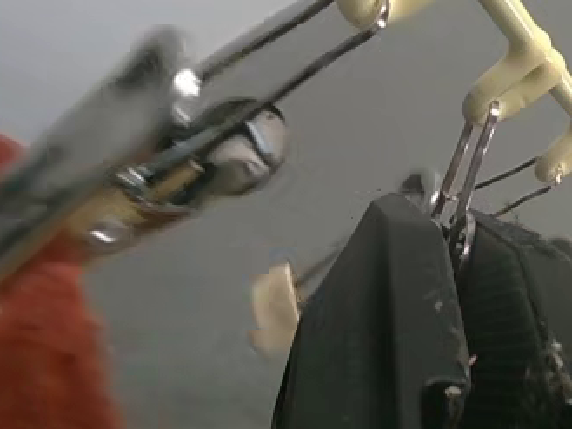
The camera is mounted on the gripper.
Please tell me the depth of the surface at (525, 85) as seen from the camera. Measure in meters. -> 0.151 meters
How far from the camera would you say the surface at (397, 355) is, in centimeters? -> 6.4 centimeters
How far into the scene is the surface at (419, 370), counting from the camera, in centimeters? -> 6.3 centimeters
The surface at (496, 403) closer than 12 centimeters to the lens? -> yes
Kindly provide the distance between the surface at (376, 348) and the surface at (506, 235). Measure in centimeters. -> 2.8 centimeters
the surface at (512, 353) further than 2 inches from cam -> yes
